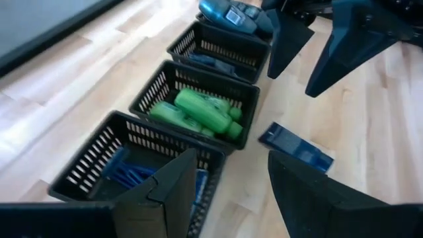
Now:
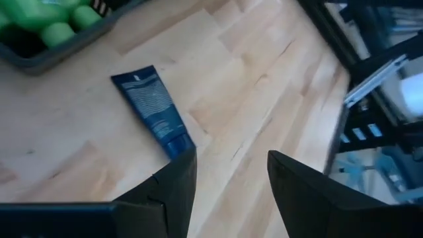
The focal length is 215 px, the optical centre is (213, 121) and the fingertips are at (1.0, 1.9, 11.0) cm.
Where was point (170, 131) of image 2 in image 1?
[312, 155]
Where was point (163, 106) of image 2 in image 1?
[297, 142]
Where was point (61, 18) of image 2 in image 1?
[232, 120]
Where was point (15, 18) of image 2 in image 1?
[216, 130]
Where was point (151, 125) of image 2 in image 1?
[297, 156]
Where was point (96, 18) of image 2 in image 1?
[239, 111]
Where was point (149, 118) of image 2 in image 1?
[294, 153]
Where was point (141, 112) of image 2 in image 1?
[287, 151]
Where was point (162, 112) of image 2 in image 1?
[299, 146]
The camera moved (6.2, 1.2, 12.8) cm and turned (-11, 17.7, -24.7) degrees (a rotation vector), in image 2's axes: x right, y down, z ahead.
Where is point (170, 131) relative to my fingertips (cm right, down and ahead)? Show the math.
Match in image 1: (312, 155)
Lens distortion: small
With the camera's turn undone = (312, 155) rotated by (11, -17.7, 24.7) degrees = (228, 134)
Parallax in x = 228 - 170 = 58 px
Pixels from centre = 228 - 213 = 15 px
Depth = (focal length * move right - pixels from centre * move ahead) / parallax = (215 * 6.2 - 15 * 12.8) / 58 = (1333 - 192) / 58 = 1141 / 58 = 19.7 cm
Right of the camera = (x - centre x) * depth / focal length = (170 - 213) * 19.7 / 215 = -3.9 cm
Down from the camera = (y - centre y) * depth / focal length = (131 - 121) * 19.7 / 215 = 0.9 cm
Offset = (right, down, depth) - fingertips = (-3.9, 0.9, 19.7) - (1.0, 1.9, 11.0) = (-4.9, -1.0, 8.7) cm
Between the fingers? no
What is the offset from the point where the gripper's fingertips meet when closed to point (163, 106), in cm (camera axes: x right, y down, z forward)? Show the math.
Match in image 1: (297, 142)
Lens distortion: small
With the camera's turn undone = (297, 142) rotated by (11, -17.7, 24.7) degrees = (221, 119)
Parallax in x = 221 - 163 = 58 px
Pixels from centre = 221 - 213 = 8 px
Depth = (focal length * move right - pixels from centre * move ahead) / parallax = (215 * 6.2 - 8 * 12.8) / 58 = (1333 - 102.4) / 58 = 1230.6 / 58 = 21.2 cm
Right of the camera = (x - centre x) * depth / focal length = (163 - 213) * 21.2 / 215 = -4.9 cm
Down from the camera = (y - centre y) * depth / focal length = (106 - 121) * 21.2 / 215 = -1.5 cm
Offset = (right, down, depth) - fingertips = (-4.9, -1.5, 21.2) - (1.0, 1.9, 11.0) = (-5.9, -3.4, 10.2) cm
Between the fingers? no
